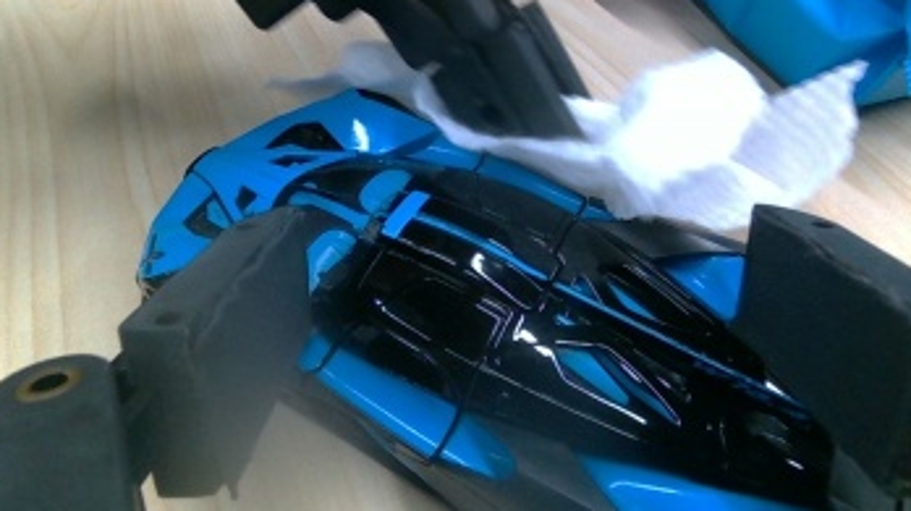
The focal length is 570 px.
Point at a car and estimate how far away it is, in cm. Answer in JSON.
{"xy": [527, 357], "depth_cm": 8.3}
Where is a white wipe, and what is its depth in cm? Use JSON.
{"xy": [702, 148], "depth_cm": 11.9}
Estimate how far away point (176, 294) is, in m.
0.07
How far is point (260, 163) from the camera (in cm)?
11.7
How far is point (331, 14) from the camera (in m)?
0.10
